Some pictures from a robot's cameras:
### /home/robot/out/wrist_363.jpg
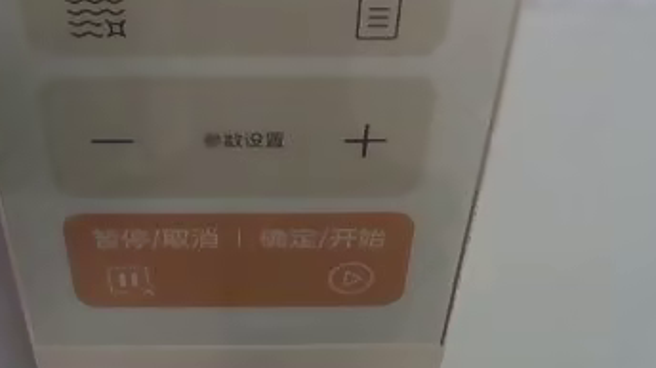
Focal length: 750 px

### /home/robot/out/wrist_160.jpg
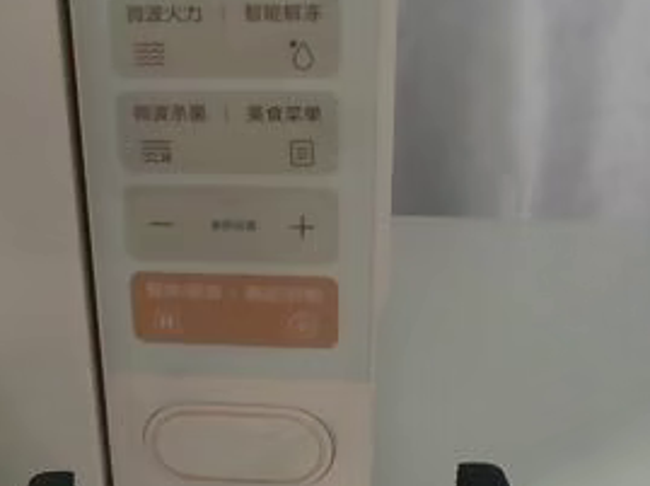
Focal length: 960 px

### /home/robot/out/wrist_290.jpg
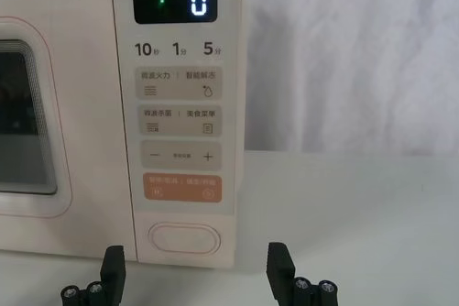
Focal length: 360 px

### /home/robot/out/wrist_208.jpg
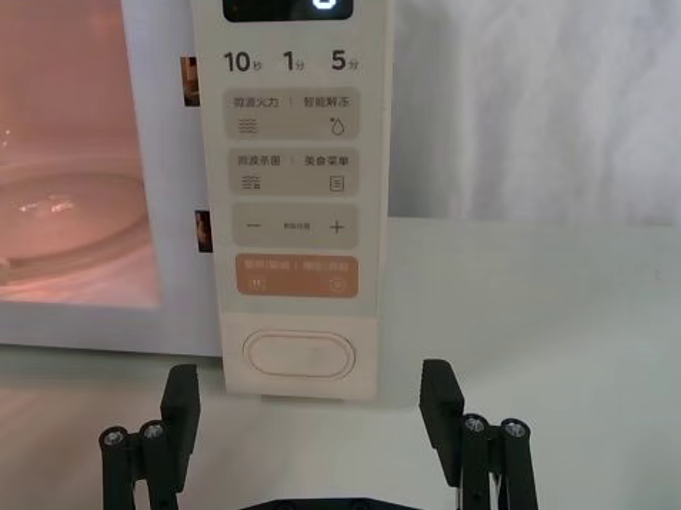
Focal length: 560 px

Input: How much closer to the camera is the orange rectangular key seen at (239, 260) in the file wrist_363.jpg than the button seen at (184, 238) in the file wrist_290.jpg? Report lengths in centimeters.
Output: 15.9cm
